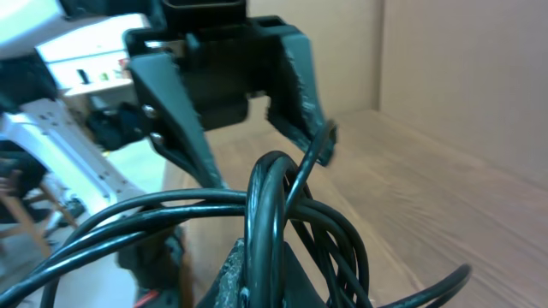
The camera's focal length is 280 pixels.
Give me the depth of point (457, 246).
0.471 meters
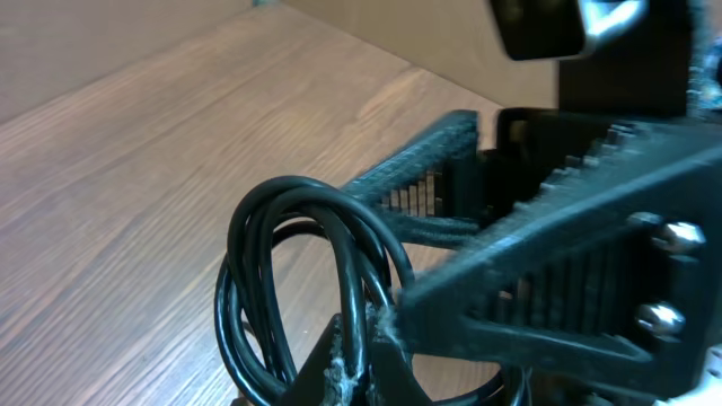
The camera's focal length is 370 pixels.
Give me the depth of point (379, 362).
0.068 meters
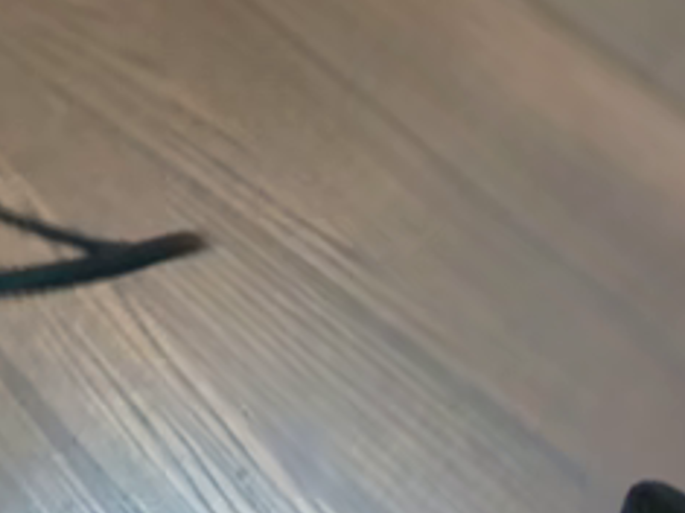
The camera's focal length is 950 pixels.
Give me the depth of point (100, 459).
0.466 meters
